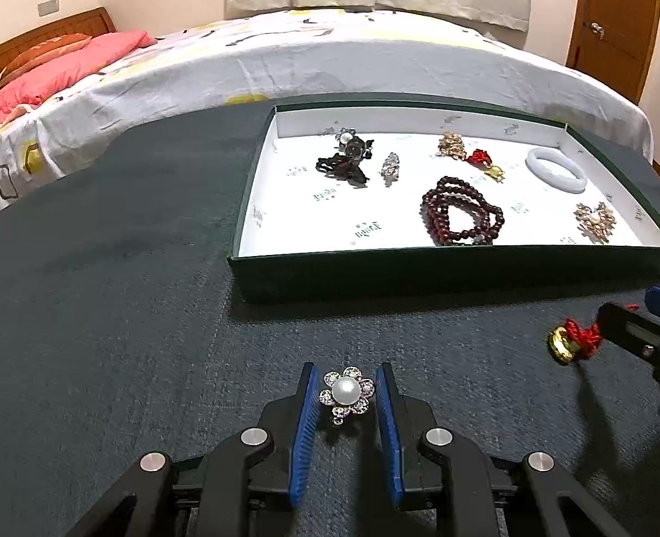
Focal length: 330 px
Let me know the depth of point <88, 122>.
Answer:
Approximately 48.2 cm
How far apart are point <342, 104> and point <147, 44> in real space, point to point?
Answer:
Approximately 146.9 cm
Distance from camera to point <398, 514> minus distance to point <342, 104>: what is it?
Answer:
Approximately -18.9 cm
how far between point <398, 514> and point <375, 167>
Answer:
Approximately 23.9 cm
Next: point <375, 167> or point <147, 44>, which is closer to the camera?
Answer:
Point <375, 167>
